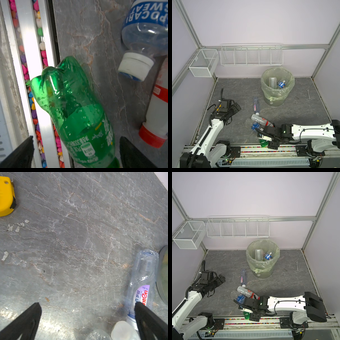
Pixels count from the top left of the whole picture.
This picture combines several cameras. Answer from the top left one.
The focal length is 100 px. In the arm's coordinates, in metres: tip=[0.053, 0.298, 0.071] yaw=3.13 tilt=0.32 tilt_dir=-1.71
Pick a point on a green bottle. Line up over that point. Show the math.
Green bottle: pixel (71, 108)
Where the gripper would land: (75, 142)
Gap right in the image: about -0.003 m
Gap up in the image: about 0.030 m
Image right, in the arm's axes = (cos(yaw), sin(yaw)) = (cos(3.13), sin(3.13)) = (-1.000, 0.012)
Image up, in the arm's axes = (-sin(yaw), cos(yaw)) = (-0.012, -1.000)
Move = gap right * image right + gap up * image up = -0.003 * (-1.000, 0.012) + 0.030 * (-0.012, -1.000) = (0.003, -0.030) m
New position = tip + move = (0.053, 0.298) + (0.003, -0.030) = (0.056, 0.268) m
Distance to move = sqrt(0.003^2 + (-0.030)^2) = 0.030 m
Lined up before moving (within 0.02 m)? 0.030 >= 0.02, so no
